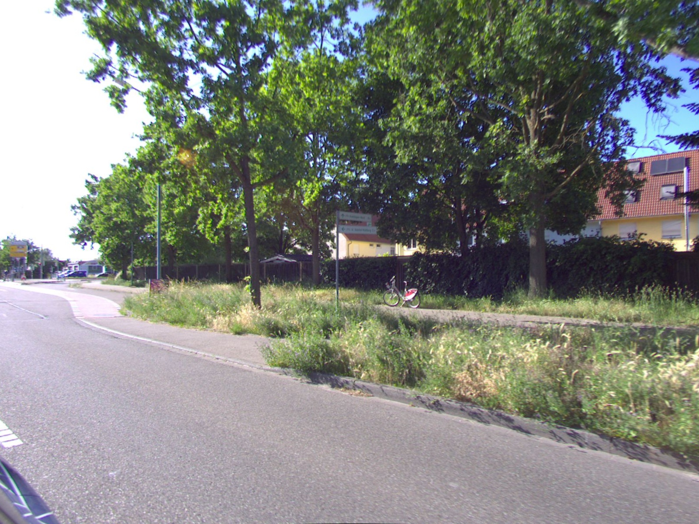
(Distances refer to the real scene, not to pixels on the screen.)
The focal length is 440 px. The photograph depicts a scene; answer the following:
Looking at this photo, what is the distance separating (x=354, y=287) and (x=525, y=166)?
14989 millimetres

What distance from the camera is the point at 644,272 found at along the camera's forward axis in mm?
15686

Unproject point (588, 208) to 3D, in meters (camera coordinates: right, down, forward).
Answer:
(9.92, -2.13, 17.96)

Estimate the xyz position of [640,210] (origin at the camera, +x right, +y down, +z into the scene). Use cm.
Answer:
(2235, -386, 3316)

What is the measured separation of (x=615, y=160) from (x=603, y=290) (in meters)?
4.75

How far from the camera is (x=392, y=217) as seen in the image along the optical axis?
1931 centimetres

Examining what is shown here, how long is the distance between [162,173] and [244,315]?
4508 millimetres

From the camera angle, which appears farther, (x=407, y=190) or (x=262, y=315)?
(x=407, y=190)

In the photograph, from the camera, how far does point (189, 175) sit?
1291 cm

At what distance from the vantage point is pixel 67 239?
151ft

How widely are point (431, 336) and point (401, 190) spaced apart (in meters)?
9.74

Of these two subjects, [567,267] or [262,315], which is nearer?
[262,315]

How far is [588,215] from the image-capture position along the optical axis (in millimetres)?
19505

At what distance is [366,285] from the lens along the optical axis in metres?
24.4

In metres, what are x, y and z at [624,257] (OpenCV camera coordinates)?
(10.07, -0.16, 15.84)

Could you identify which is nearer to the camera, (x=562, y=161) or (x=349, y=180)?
(x=562, y=161)

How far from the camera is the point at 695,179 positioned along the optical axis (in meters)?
32.9

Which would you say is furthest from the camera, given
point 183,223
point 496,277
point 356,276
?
point 183,223

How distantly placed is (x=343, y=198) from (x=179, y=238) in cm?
1576

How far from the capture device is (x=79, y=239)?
153 feet

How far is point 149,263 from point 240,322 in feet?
125

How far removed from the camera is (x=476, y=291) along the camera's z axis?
767 inches

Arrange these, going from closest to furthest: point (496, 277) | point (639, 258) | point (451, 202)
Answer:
1. point (639, 258)
2. point (496, 277)
3. point (451, 202)
